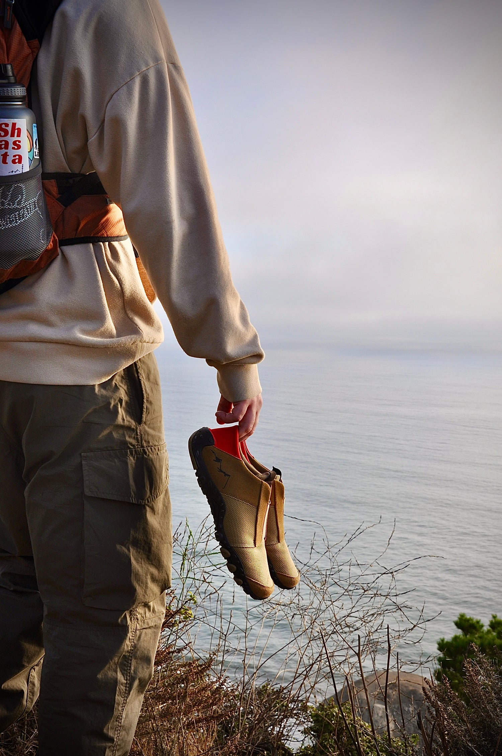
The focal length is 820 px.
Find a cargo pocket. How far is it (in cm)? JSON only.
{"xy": [126, 526], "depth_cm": 124.3}
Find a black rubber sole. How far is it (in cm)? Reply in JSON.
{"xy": [215, 505], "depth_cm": 137.4}
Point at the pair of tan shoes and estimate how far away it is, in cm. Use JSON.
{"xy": [244, 510], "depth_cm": 136.5}
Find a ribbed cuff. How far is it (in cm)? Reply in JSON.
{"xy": [238, 382], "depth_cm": 131.6}
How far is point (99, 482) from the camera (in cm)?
122.2
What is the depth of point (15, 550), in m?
1.410
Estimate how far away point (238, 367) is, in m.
1.312
